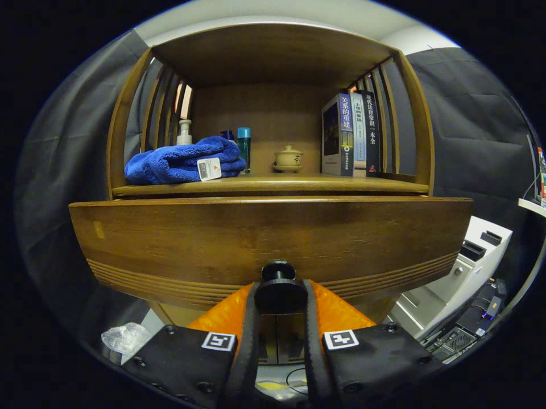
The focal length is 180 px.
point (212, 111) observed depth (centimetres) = 59.3
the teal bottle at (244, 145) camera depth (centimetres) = 54.1
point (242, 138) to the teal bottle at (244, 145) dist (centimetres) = 2.6
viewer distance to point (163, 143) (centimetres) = 44.4
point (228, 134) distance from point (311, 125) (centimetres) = 30.9
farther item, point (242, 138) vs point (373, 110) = point (242, 138)
